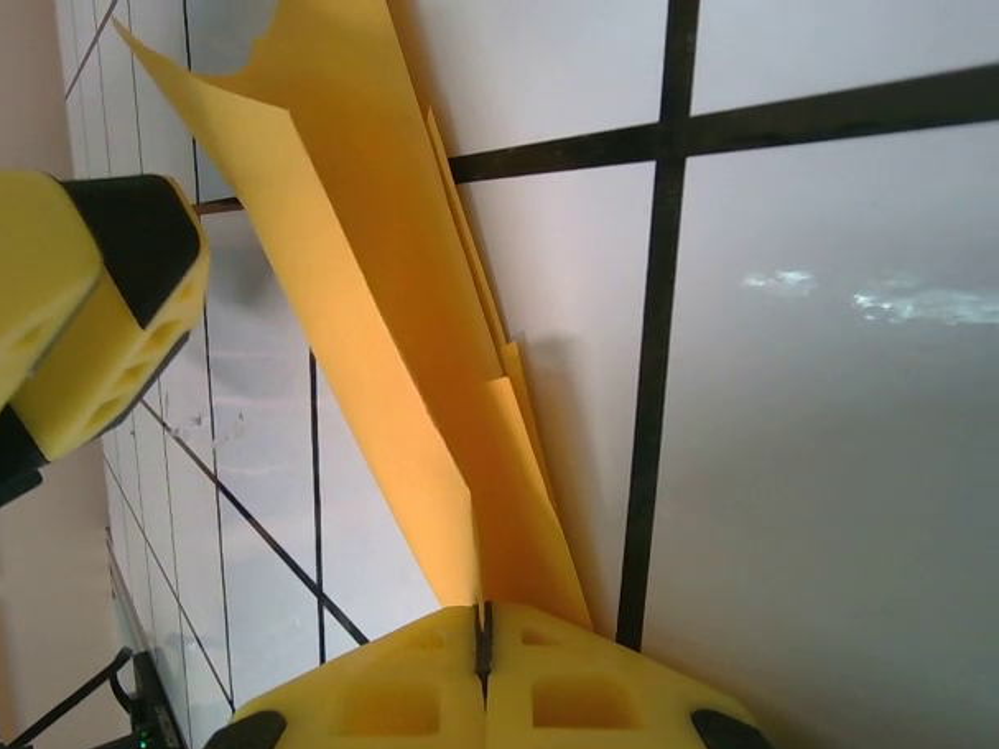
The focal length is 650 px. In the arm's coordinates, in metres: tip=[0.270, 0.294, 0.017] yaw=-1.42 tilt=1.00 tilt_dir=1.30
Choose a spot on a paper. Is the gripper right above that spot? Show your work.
Paper: at (316, 132)
Going straight down, the gripper lands at: (530, 626)
Gap right in the picture ≈ -0.031 m
Gap up in the picture ≈ 0.077 m
Picture right, in the arm's axes = (cos(yaw), sin(yaw)) = (cos(-1.42), sin(-1.42)) = (0.150, -0.989)
Picture up, in the arm's axes = (-sin(yaw), cos(yaw)) = (0.989, 0.150)
Move = gap right × picture right + gap up × picture up = -0.031 × (0.150, -0.989) + 0.077 × (0.989, 0.150) = (0.072, 0.042) m
Goal = tip + move = (0.270, 0.294) + (0.072, 0.042) = (0.342, 0.336) m
Distance to move = √(0.072² + 0.042²) = 0.083 m
Lined up (within 0.02 m)? 0.083 ≥ 0.02, so no
